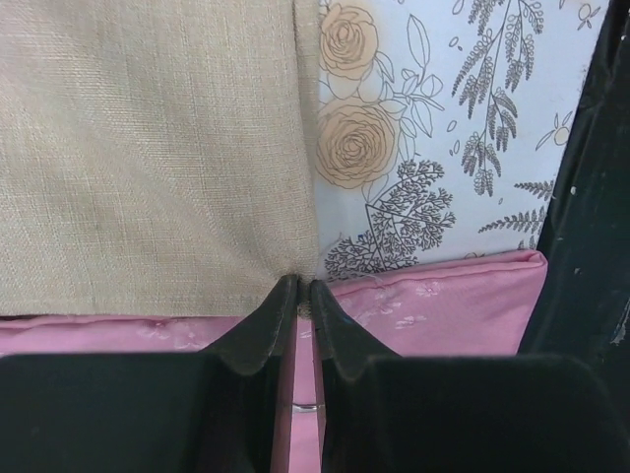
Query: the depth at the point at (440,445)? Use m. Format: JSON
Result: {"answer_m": 0.029}
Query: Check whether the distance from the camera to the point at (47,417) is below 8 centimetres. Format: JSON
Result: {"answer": true}
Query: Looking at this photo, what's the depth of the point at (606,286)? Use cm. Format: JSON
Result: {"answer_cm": 22.7}
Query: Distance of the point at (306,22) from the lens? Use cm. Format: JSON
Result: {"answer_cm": 14.7}
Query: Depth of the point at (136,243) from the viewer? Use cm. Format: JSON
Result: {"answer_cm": 15.7}
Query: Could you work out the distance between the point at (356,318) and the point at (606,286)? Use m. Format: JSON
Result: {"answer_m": 0.159}
